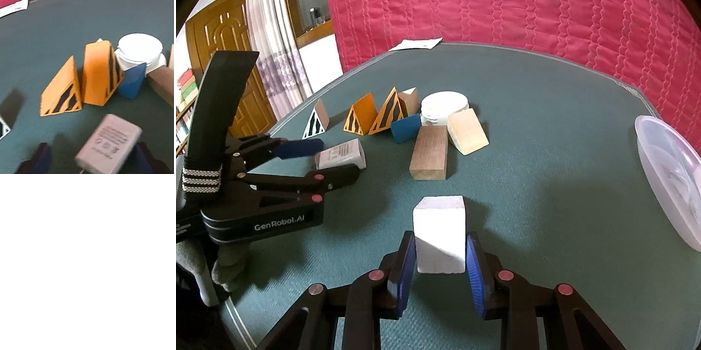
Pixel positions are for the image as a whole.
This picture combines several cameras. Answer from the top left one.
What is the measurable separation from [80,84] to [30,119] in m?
0.06

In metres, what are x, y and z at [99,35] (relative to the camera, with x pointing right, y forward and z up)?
(0.019, 0.246, 0.078)

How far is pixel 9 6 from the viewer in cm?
47.2

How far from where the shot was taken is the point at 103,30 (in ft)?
0.84

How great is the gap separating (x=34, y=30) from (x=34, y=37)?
0.099 ft

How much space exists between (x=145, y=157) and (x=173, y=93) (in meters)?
0.07

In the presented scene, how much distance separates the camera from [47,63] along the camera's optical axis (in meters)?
0.21

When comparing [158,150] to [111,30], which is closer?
[158,150]

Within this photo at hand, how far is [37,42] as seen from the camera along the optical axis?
26.1 centimetres

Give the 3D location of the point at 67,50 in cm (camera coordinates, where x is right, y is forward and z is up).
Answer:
(-2.8, 22.8, 5.0)

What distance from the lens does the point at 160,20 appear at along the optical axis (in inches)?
10.47

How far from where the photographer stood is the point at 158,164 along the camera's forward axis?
8.0 cm

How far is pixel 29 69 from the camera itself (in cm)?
21.2

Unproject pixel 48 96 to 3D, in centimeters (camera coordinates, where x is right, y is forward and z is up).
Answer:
(-3.6, 15.5, -0.8)

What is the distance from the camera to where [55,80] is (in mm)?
153

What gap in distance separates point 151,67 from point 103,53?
0.06 m

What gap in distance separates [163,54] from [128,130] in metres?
0.13

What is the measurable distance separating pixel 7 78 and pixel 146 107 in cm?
17.7

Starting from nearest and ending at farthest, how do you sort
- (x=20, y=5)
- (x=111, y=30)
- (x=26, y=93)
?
1. (x=26, y=93)
2. (x=111, y=30)
3. (x=20, y=5)

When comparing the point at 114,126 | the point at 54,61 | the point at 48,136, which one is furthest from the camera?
the point at 54,61

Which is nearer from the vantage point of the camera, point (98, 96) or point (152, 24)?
point (98, 96)

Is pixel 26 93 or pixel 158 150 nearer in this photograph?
pixel 158 150

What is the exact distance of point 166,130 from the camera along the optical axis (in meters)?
0.12
